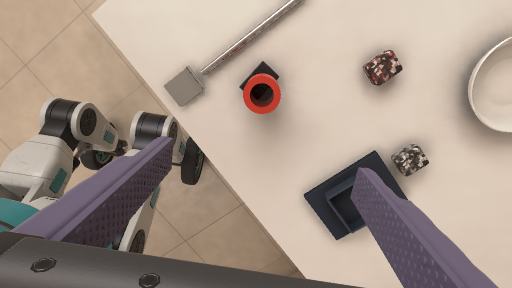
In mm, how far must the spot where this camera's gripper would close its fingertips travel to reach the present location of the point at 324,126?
223

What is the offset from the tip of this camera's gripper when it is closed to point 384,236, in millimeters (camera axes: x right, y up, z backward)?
(61, -31, 54)

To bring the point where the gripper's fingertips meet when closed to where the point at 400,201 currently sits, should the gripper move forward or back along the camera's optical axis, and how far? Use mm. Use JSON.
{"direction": "back", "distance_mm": 50}

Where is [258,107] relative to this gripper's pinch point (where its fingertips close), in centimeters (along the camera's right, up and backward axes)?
(-0.3, 6.0, -13.8)

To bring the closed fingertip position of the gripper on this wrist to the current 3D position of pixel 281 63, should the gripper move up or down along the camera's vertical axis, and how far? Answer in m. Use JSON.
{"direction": "up", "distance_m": 0.122}

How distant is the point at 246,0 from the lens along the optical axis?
0.364 m

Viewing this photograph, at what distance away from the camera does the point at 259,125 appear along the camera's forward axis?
410 mm

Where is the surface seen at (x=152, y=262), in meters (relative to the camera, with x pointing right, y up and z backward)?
(-0.025, -0.029, -0.072)

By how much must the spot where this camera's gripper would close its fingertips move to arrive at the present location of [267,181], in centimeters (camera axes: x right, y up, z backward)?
(1.1, -3.8, -22.7)

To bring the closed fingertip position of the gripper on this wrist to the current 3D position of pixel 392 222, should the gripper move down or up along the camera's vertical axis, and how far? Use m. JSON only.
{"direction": "down", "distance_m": 0.022}

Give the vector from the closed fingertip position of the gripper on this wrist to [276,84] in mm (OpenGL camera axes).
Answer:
(18, 85, -129)

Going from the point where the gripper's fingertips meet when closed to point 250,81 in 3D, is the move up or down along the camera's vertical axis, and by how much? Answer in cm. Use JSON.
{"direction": "up", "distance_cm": 8.8}

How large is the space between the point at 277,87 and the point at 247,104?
0.040 meters

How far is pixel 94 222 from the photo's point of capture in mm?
110

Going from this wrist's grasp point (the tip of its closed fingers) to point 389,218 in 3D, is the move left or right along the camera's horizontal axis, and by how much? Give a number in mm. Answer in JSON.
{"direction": "right", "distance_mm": 63}

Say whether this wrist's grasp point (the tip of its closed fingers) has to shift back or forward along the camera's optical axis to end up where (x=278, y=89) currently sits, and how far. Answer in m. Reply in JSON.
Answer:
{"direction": "forward", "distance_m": 0.131}

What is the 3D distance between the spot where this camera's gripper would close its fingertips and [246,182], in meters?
0.233

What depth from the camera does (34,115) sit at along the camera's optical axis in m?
1.302

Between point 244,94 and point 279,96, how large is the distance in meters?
0.041

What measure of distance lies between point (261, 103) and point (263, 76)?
4.5cm
